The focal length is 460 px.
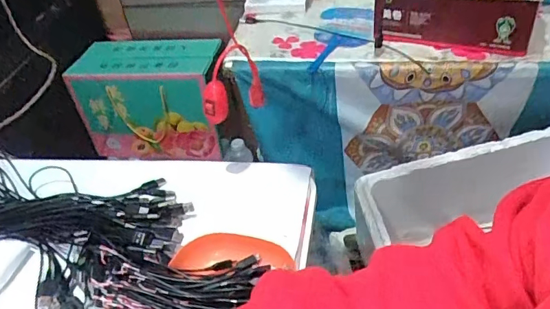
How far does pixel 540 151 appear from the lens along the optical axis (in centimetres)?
79.4

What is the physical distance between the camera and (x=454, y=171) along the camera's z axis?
2.635 feet

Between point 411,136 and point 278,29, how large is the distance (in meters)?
0.330

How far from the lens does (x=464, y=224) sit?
37.5 centimetres

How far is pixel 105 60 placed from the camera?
1014 mm

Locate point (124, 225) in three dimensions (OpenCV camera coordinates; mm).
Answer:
(-177, 84, 543)

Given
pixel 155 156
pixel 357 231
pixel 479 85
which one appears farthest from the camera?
pixel 155 156

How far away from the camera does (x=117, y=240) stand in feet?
1.710

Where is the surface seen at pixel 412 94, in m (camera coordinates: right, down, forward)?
(0.241, -0.106, 0.811)

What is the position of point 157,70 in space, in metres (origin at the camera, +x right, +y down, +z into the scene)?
(-0.244, -0.174, 0.955)

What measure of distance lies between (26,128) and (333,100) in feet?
2.360

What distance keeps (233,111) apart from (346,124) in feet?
0.972

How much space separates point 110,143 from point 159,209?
595mm

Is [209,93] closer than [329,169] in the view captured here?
Yes

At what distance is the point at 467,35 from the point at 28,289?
777 millimetres

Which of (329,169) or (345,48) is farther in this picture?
(329,169)

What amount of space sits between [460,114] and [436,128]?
0.163 ft

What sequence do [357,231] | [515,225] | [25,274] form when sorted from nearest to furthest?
[515,225] → [25,274] → [357,231]

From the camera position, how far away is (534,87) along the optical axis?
766mm

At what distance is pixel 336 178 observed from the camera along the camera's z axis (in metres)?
0.989

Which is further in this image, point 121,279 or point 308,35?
point 308,35

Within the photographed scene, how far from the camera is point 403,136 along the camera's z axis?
89.1cm

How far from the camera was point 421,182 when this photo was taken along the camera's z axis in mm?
807
